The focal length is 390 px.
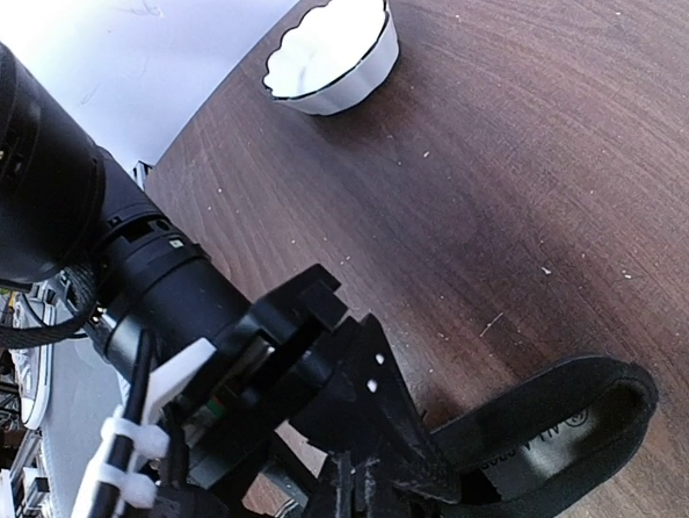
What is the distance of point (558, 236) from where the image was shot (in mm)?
204

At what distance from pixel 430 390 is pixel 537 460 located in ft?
0.257

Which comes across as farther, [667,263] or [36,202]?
[667,263]

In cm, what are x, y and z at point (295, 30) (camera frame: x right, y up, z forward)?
(-5.1, 23.6, 35.9)

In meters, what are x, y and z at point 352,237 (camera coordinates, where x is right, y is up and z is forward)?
(0.006, 0.016, 0.288)

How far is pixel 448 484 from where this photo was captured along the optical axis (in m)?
0.130

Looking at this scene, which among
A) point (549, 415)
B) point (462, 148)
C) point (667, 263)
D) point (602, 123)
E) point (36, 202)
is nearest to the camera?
point (36, 202)

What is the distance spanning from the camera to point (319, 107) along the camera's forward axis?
1.069 ft

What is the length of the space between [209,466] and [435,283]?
0.567ft

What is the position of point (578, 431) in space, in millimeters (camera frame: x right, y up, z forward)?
(110, -81, 150)

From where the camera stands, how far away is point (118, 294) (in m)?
0.116

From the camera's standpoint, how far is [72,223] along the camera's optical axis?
0.096 meters

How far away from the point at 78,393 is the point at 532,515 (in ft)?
1.996

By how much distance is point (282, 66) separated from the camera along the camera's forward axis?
359mm

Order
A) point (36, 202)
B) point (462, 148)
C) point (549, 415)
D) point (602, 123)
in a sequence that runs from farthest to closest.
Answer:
point (462, 148)
point (602, 123)
point (549, 415)
point (36, 202)

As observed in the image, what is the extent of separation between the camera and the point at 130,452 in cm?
6.7

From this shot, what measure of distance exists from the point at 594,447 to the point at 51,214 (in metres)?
0.223

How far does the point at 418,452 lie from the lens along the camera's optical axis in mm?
126

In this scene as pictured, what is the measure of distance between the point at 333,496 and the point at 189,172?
1.543 ft

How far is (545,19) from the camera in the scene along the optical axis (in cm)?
24.9

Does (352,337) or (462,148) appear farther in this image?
(462,148)

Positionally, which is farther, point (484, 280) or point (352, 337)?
point (484, 280)

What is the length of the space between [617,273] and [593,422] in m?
0.082
